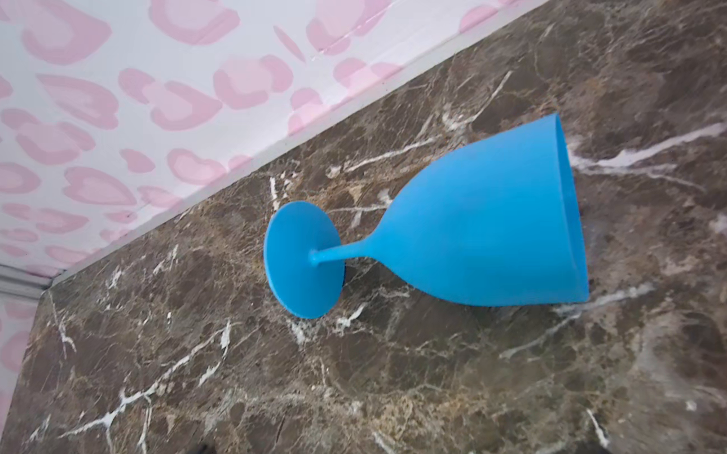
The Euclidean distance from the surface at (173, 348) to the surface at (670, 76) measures 17 in.
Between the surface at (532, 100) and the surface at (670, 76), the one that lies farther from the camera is the surface at (532, 100).
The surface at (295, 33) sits 13 in from the camera.
